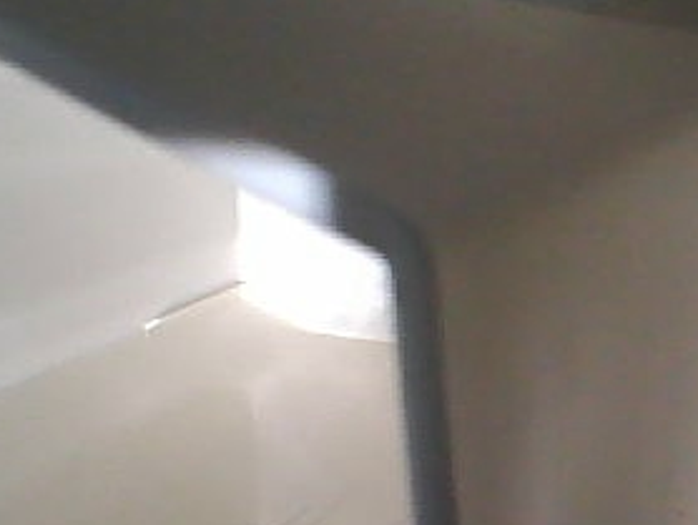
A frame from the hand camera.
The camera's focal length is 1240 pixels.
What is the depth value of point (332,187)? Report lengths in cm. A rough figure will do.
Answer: Its depth is about 7 cm.
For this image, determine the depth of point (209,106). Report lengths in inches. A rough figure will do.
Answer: 3 in, roughly.
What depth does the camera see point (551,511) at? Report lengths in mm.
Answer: Approximately 104 mm.
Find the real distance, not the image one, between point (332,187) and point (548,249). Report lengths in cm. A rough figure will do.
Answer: ~2 cm
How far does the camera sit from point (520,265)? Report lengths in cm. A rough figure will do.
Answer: Around 8 cm.
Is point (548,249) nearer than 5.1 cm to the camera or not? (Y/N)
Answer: N
